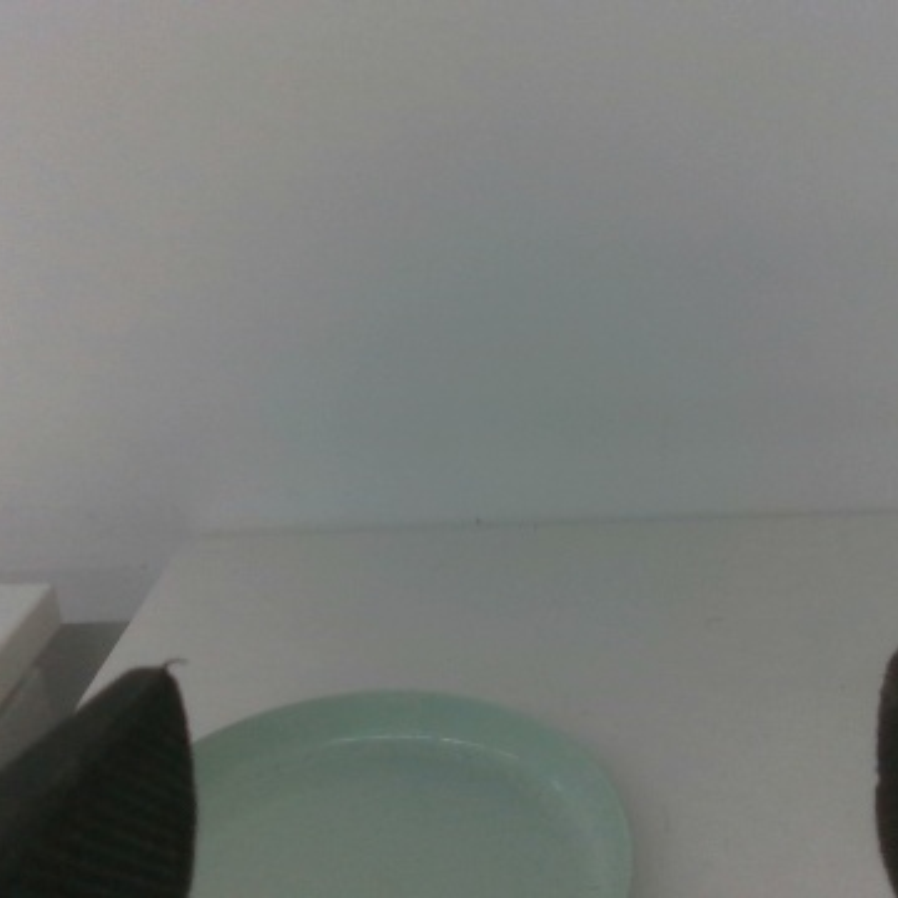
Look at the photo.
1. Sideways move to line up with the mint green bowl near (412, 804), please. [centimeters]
4 cm to the left
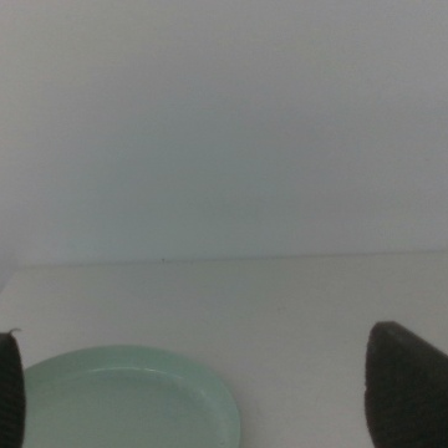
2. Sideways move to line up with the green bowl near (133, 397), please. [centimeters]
4 cm to the left
